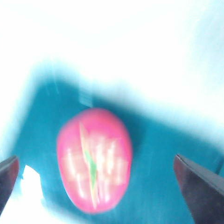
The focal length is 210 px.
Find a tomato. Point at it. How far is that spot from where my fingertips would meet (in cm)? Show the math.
Where the fingertips would meet: at (97, 162), depth ≈ 12.3 cm
Tomato: at (95, 159), depth ≈ 19.5 cm
Ahead = object depth − fingertip depth = 19.5 − 12.3 = 7.2 cm
Right of the fingertips ≈ -0.2 cm
Down from the fingertips ≈ 1.5 cm
Straight-line distance = √(ahead² + right² + down²) = √(7.2² + (-0.2)² + 1.5²) = 7.4 cm
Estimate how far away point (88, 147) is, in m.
0.200
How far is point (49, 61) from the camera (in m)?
0.259
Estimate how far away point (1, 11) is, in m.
0.258
